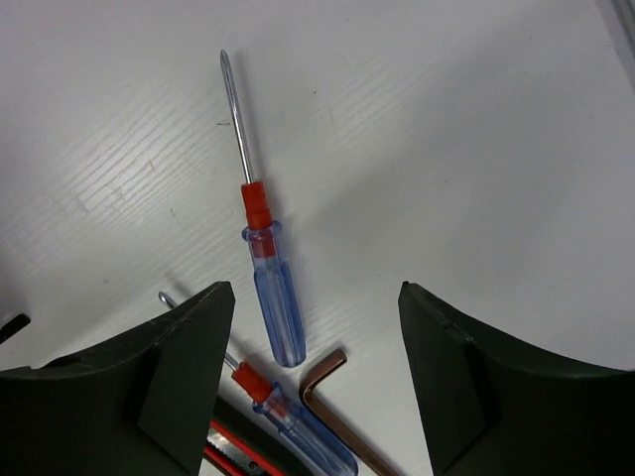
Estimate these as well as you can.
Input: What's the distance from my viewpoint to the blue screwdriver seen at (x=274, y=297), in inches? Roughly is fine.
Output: I'd estimate 8 in.
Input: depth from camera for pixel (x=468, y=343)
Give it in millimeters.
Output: That's 84 mm.
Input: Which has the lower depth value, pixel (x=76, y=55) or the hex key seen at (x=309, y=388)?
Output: Pixel (x=76, y=55) is closer to the camera.
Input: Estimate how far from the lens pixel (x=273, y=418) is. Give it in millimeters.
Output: 225 mm from the camera.
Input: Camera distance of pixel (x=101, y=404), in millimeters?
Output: About 61 mm from the camera.
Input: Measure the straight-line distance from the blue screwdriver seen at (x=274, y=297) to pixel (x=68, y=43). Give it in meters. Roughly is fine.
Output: I'd say 0.16 m.
